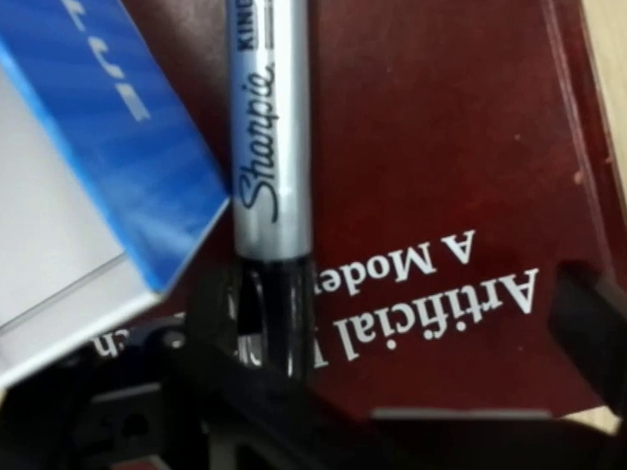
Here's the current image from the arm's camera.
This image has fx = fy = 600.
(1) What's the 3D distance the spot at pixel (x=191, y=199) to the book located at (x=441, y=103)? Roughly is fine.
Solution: 3 inches.
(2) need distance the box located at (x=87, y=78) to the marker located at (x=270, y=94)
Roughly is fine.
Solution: 2 inches.
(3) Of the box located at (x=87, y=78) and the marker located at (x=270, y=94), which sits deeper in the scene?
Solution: The marker.
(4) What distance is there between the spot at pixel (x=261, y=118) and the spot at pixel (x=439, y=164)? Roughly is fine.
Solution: 2 inches.
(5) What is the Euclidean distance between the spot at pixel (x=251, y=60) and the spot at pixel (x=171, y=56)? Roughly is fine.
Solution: 1 inch.
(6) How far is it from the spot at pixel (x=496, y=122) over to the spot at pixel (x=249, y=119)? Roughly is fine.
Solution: 3 inches.
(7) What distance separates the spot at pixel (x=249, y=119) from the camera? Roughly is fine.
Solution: 6 inches.
